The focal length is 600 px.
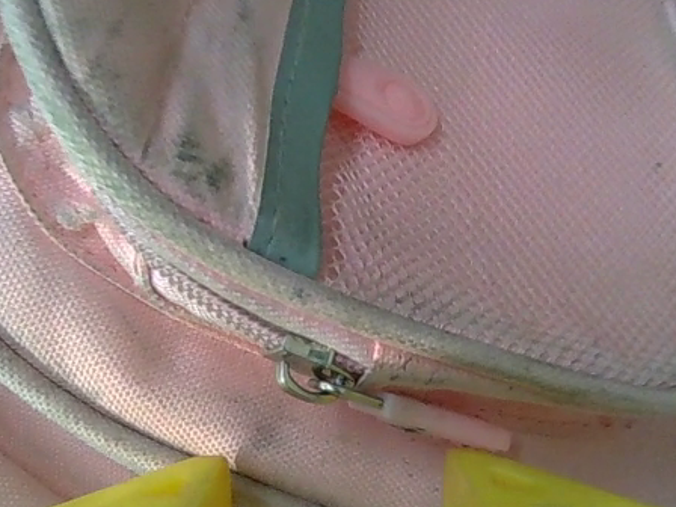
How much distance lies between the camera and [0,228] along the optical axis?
8.7cm

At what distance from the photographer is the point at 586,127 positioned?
0.404 feet

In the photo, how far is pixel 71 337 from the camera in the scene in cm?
8.5

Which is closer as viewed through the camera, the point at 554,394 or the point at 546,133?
the point at 554,394

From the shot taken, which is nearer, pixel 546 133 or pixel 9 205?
pixel 9 205

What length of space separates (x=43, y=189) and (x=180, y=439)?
4.2cm

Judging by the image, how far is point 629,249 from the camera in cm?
11.3

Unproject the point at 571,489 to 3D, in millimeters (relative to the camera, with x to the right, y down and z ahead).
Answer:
(29, 30, 75)

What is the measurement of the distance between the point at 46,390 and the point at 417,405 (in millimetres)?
54

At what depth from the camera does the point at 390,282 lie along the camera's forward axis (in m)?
0.086

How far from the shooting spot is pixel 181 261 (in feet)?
0.254

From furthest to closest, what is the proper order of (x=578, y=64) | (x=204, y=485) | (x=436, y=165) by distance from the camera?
(x=578, y=64)
(x=436, y=165)
(x=204, y=485)

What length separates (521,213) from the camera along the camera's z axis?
10.4 centimetres

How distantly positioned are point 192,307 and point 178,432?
2.0cm

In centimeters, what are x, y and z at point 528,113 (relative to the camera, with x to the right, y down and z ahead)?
(3.7, -2.7, 11.6)

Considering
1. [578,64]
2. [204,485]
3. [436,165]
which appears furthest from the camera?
[578,64]

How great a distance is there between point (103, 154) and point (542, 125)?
0.266 feet

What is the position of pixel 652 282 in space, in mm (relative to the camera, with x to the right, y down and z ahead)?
(58, 5, 111)

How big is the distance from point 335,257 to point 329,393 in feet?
0.063

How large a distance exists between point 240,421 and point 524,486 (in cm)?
4.0

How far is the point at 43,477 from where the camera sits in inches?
3.74

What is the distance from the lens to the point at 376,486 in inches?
3.52

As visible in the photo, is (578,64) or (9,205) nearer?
(9,205)
